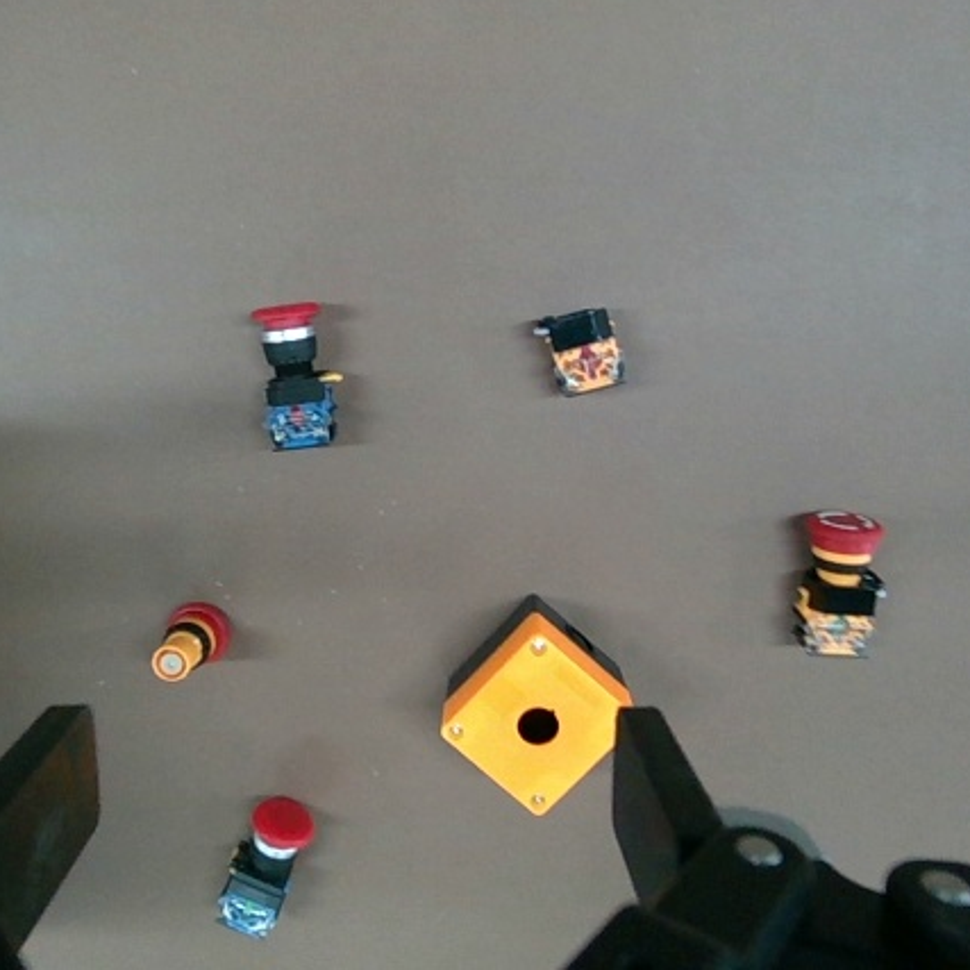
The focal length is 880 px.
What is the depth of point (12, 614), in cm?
54.1
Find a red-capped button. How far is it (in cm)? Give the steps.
Pixel: (264, 859)
Edges: (238, 929), (293, 800)
Apparent span = sqrt((293 - 238)^2 + (929 - 800)^2) = 140 px
True span ≈ 8.2 cm
Depth = focal length * true span / apparent span = 880 * 8.2 / 140 = 51.5 cm
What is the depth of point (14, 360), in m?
0.52
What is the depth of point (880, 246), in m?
0.47
